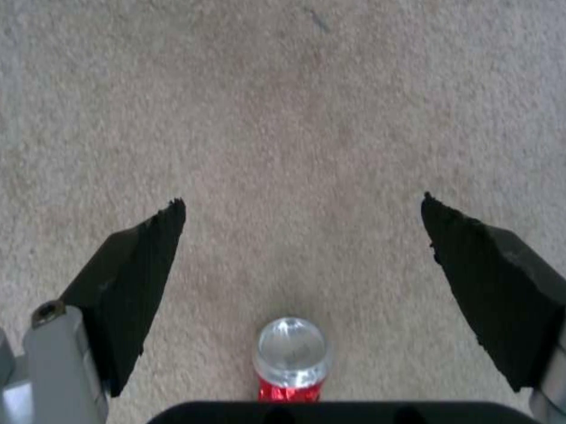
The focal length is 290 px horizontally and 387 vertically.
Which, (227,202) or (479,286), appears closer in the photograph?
(479,286)

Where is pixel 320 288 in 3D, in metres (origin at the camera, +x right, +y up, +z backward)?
(0.032, -0.049, -0.251)

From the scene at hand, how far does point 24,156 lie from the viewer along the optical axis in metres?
0.17

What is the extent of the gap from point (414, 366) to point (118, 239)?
298 mm

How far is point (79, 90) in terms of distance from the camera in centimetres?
18.0

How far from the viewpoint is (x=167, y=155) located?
0.20m

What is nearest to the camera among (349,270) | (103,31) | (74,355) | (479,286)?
(74,355)

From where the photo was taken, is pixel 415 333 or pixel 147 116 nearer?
pixel 147 116

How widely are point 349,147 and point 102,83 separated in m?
0.18

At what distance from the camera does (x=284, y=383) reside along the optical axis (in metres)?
0.19

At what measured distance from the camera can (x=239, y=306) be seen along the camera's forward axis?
0.23m

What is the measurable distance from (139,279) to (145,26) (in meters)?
0.16

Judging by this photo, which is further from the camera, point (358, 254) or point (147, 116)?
point (358, 254)

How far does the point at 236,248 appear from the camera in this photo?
0.22m

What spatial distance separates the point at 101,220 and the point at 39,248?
0.04m

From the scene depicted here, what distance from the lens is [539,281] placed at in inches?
2.96

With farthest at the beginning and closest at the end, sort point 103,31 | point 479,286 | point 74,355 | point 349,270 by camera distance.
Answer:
point 349,270
point 103,31
point 479,286
point 74,355

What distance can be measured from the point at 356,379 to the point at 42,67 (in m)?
0.29

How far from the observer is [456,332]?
1.013 feet

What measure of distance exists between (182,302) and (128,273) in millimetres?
137

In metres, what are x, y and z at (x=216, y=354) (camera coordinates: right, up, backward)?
(-0.050, -0.081, -0.222)

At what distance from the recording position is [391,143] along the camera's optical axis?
0.26 m

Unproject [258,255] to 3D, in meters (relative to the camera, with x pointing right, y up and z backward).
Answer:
(-0.019, -0.026, -0.229)
